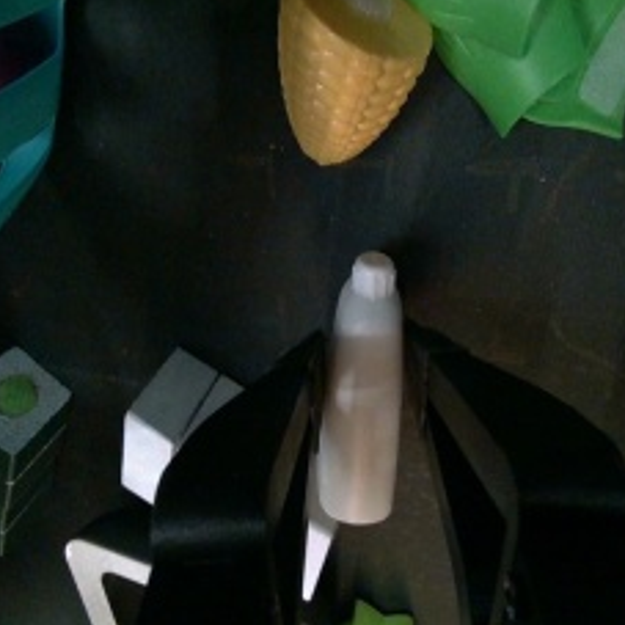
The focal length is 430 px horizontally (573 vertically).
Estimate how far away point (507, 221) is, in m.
0.141
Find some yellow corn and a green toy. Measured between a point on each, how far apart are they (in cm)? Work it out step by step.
Yellow corn: pixel (351, 56), depth ≈ 9.9 cm
Green toy: pixel (541, 28), depth ≈ 10.5 cm
Difference across the image ≈ 4.7 cm
Depth difference = 10.5 − 9.9 = 0.6 cm
Distance = √(difference across the image² + depth difference²) = √(4.7² + 0.6²) = 4.7 cm
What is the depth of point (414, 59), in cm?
10.6
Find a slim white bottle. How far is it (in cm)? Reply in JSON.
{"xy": [356, 400], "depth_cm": 13.2}
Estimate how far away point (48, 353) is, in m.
0.234
